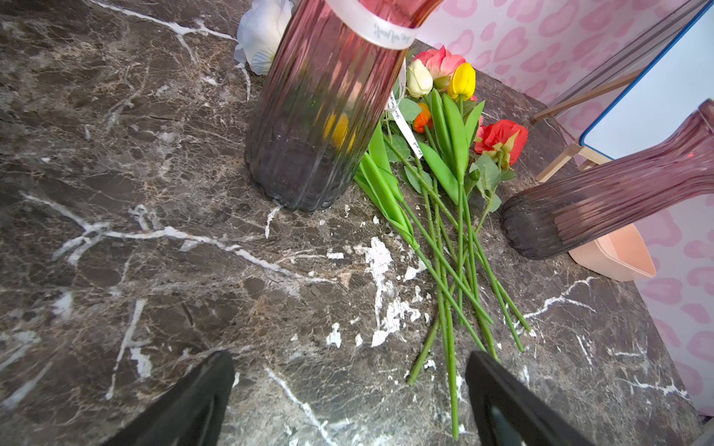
Is the gripper's horizontal pixel coordinate smaller or larger than the red rose seen at 497,132's, when x is measured from the left edge of the camera image?
smaller
Pushing it away from the image centre, which direction does the red rose seen at 497,132 go: right or left?
right
